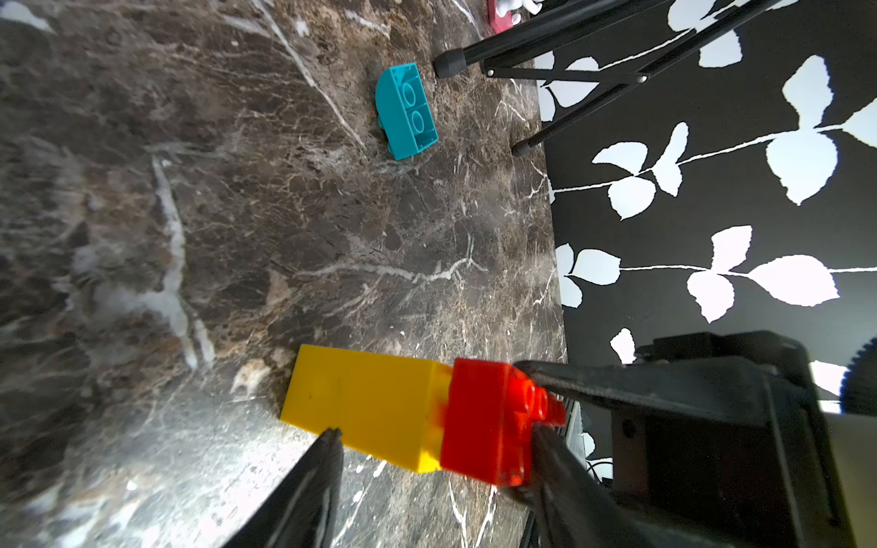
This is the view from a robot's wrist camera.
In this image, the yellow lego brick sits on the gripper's left.
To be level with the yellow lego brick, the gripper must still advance 1.7 centimetres.
